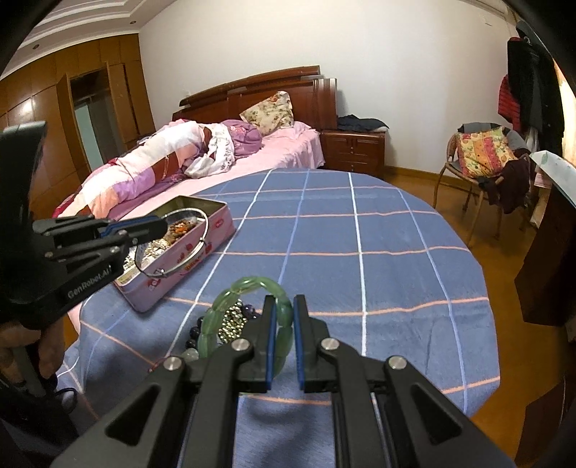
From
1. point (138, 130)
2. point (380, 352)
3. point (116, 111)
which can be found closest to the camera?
point (380, 352)

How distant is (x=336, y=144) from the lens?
1.594m

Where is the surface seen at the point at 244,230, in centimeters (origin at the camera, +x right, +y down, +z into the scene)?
(-5.5, -2.4, 33.9)

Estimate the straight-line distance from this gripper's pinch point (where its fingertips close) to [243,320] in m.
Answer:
0.080

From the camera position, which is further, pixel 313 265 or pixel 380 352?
pixel 313 265

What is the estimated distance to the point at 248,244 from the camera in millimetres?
311

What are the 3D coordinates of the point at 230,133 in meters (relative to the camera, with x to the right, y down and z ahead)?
(-0.310, -0.704, 1.222)

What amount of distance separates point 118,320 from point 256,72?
238.5 centimetres

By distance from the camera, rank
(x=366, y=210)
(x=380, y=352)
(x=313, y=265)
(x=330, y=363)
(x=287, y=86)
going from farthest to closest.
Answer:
(x=287, y=86)
(x=366, y=210)
(x=313, y=265)
(x=380, y=352)
(x=330, y=363)

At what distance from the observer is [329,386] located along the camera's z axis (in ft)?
0.198

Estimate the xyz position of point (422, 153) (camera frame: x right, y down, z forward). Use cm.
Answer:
(132.4, -86.7, 161.3)

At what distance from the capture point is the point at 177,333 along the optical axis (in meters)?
0.202

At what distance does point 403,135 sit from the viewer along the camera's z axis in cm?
160.4

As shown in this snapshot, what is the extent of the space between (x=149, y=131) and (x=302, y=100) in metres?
2.399

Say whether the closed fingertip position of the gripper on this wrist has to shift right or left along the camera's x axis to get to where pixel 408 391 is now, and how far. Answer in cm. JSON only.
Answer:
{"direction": "right", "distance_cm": 3.6}

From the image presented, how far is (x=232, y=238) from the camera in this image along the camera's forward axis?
12.96 inches

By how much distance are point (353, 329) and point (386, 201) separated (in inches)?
9.54

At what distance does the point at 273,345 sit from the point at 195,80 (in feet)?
9.695

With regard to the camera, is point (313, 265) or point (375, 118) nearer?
point (313, 265)

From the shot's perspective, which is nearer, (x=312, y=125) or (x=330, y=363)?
(x=330, y=363)

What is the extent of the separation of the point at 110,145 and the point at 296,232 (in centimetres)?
348.7

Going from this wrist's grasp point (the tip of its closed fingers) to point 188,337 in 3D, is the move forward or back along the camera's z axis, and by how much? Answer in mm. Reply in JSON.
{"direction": "forward", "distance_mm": 70}

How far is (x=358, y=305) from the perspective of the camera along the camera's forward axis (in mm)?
200

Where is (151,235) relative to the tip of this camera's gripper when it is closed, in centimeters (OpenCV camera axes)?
(-10.9, -4.5, 3.2)

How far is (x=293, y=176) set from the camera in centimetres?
46.6

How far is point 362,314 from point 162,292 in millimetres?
231

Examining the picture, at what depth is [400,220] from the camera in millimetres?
292
